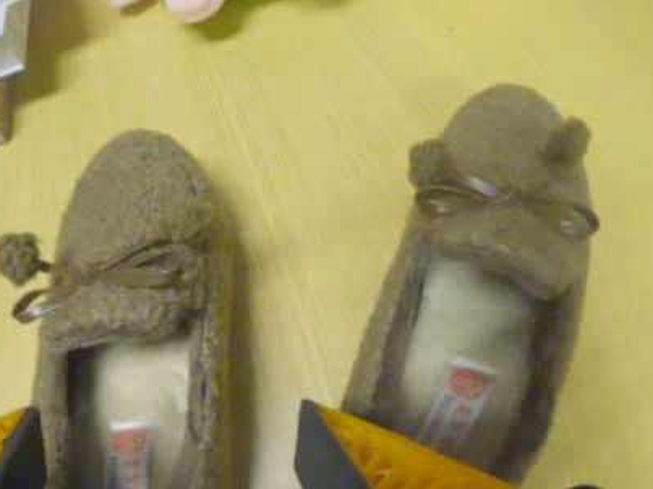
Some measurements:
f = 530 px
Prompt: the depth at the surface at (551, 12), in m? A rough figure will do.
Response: 0.38 metres.

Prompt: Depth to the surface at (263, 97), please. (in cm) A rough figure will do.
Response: Approximately 34 centimetres.

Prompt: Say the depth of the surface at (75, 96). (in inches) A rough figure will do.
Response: Roughly 13 inches from the viewpoint.

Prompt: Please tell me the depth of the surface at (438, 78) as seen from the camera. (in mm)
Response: The depth is 343 millimetres.

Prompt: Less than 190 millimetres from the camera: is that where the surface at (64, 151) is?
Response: Nope

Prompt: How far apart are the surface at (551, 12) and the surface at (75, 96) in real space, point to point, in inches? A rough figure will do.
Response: That's roughly 16 inches.

